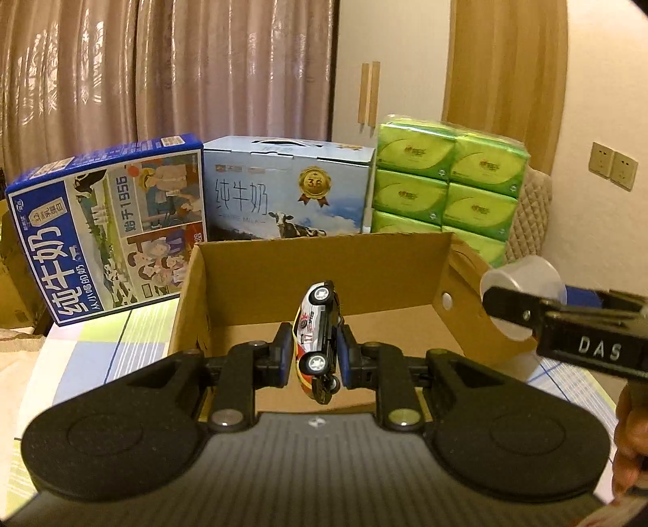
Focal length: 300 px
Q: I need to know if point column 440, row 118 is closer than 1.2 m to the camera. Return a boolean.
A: true
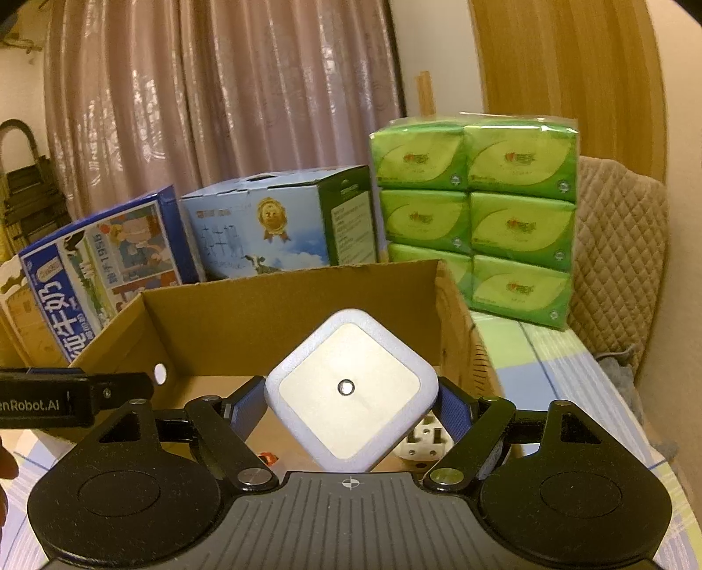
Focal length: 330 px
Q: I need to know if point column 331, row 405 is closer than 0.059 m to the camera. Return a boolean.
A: false
